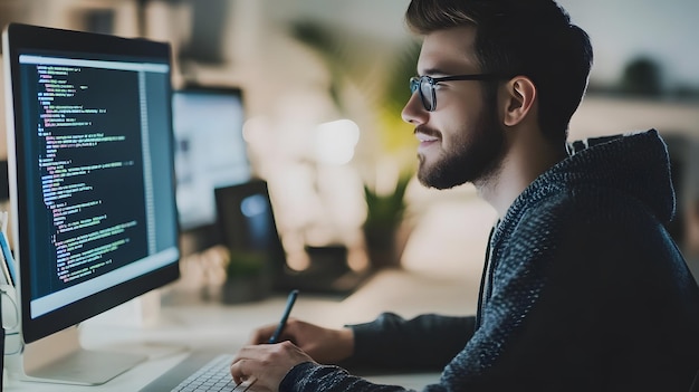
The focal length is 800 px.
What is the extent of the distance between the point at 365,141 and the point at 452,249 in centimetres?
46

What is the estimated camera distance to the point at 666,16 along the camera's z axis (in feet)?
8.74

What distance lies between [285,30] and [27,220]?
1.73m

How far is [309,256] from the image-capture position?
217 centimetres

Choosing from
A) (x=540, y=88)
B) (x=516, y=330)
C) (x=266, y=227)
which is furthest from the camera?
(x=266, y=227)

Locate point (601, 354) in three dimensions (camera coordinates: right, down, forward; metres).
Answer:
(0.30, 0.19, 0.96)

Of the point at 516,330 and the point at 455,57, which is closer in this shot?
the point at 516,330

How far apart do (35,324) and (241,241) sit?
2.78 ft

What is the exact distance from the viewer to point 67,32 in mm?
1179

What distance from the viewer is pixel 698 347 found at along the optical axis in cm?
104

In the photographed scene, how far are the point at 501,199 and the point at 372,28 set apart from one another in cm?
147

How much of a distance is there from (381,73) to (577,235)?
1705 mm

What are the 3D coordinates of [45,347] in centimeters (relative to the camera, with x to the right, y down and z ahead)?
(-50, 25, 131)

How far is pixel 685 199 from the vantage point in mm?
2754

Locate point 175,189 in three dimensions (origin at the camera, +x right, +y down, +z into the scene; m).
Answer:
(-0.33, -0.01, 1.54)

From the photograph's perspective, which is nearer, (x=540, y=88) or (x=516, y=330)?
(x=516, y=330)

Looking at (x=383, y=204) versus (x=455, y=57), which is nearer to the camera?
(x=455, y=57)

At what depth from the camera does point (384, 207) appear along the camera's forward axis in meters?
2.25

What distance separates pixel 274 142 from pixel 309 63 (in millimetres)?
291

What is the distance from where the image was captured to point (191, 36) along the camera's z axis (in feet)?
8.90

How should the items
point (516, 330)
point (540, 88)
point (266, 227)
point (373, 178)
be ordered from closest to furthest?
1. point (516, 330)
2. point (540, 88)
3. point (266, 227)
4. point (373, 178)

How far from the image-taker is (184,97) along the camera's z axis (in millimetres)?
1944

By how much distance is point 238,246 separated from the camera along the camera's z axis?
1.92 meters
